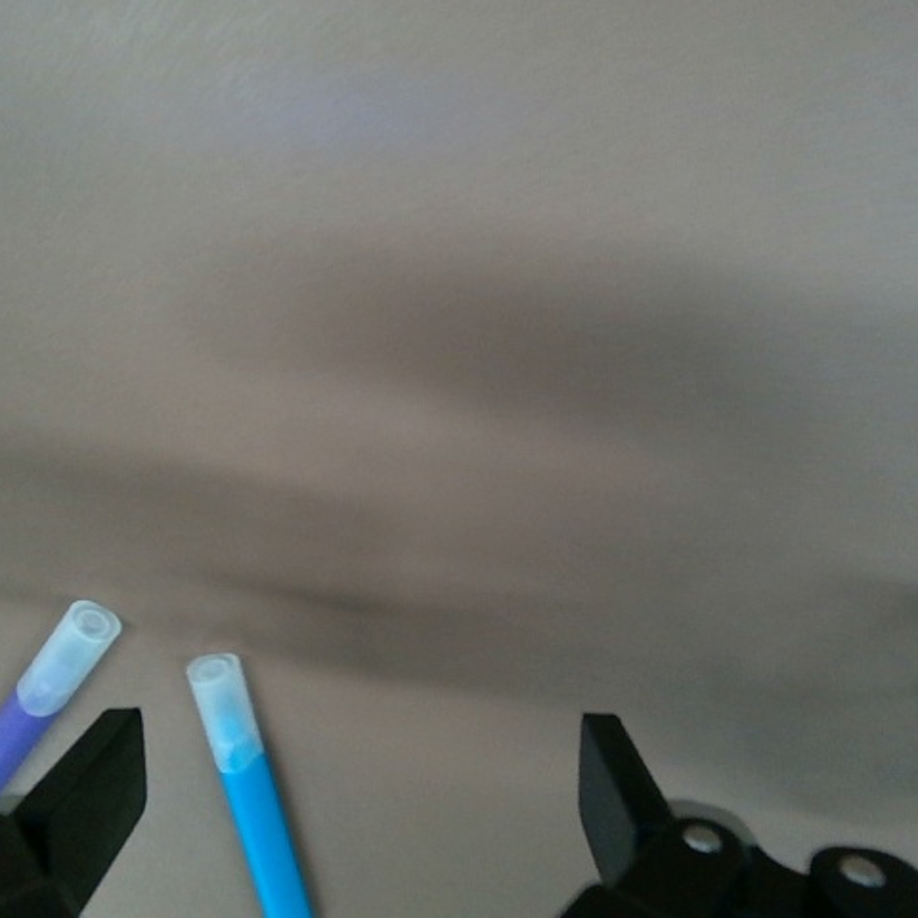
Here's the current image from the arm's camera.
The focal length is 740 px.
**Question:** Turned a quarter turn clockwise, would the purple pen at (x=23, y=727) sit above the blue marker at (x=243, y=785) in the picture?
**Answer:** yes

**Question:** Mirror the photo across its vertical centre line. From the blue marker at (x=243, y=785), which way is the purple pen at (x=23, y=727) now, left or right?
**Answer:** right

